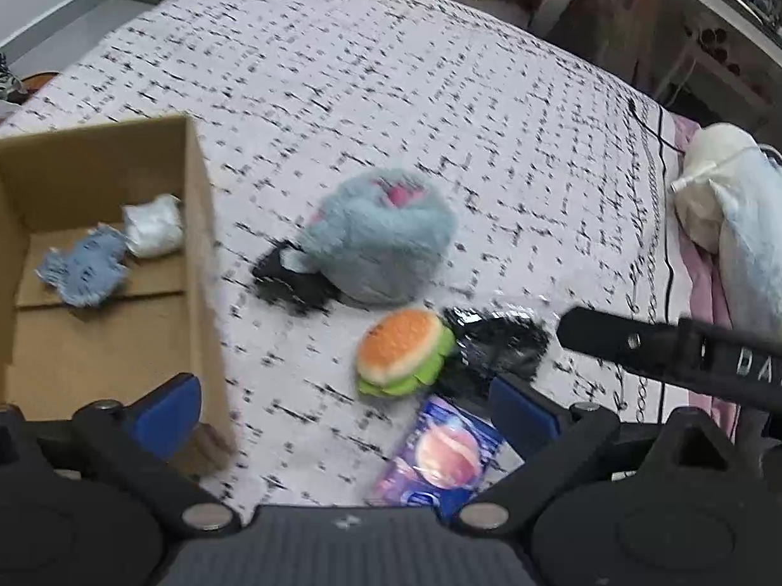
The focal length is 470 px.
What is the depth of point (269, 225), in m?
0.343
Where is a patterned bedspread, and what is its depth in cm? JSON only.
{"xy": [383, 53], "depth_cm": 49.6}
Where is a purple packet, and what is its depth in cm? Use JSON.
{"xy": [440, 455], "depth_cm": 23.7}
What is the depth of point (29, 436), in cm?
7.3
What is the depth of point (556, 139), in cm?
45.4
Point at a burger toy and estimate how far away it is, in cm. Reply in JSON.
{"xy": [402, 350], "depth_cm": 25.4}
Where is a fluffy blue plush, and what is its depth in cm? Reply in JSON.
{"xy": [383, 235], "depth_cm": 27.6}
